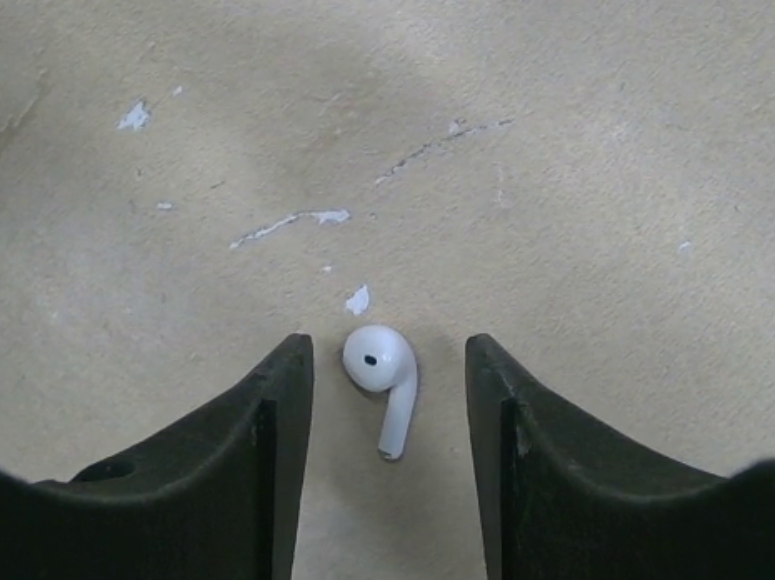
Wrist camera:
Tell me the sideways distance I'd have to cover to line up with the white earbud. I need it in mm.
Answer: left by 3 millimetres
